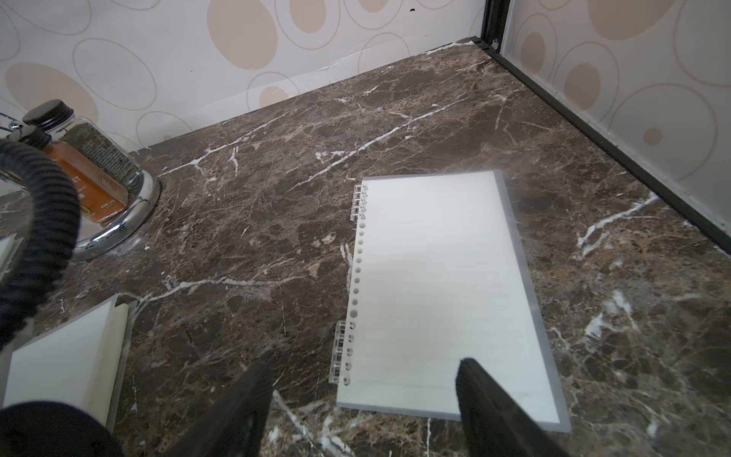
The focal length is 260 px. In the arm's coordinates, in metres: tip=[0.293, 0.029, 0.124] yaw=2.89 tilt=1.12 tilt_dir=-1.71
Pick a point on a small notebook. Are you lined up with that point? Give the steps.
Small notebook: at (442, 303)
Going straight down, the gripper lands at: (398, 401)
Gap right in the picture ≈ 0.041 m
Gap up in the picture ≈ 0.064 m
Picture right, in the arm's axes = (cos(yaw), sin(yaw)) = (cos(2.89), sin(2.89)) = (-0.969, 0.249)
Picture up, in the arm's axes = (-sin(yaw), cos(yaw)) = (-0.249, -0.969)
Move = gap right × picture right + gap up × picture up = 0.041 × (-0.969, 0.249) + 0.064 × (-0.249, -0.969) = (-0.056, -0.052) m
New position = tip + move = (0.293, 0.029) + (-0.056, -0.052) = (0.237, -0.023) m
Distance to move = √((-0.056)² + (-0.052)²) = 0.076 m
Lined up (within 0.02 m)? 0.076 ≥ 0.02, so no
